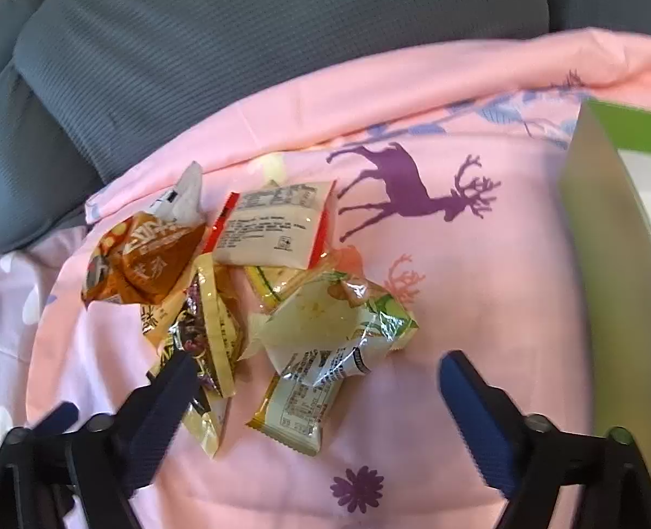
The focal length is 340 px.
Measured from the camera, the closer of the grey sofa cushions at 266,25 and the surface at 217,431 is the surface at 217,431.
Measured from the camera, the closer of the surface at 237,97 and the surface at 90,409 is the surface at 90,409.
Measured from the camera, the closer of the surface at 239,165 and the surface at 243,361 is the surface at 243,361.
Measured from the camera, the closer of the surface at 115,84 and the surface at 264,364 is the surface at 264,364.
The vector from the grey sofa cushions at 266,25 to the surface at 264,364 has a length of 11.0 inches.
